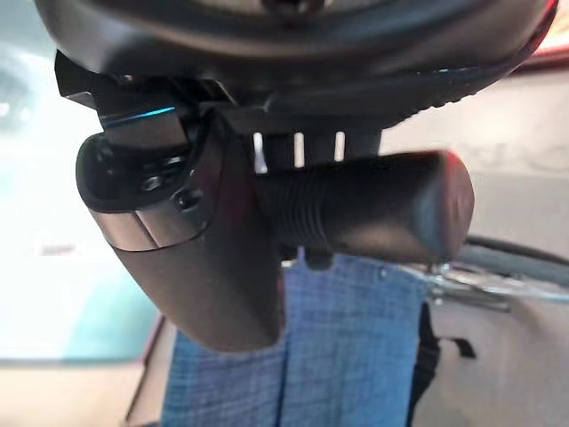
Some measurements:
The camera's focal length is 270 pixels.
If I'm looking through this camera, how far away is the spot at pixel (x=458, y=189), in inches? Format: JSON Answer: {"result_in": 2.5}
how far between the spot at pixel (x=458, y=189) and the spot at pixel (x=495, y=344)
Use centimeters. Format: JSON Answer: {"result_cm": 78.0}
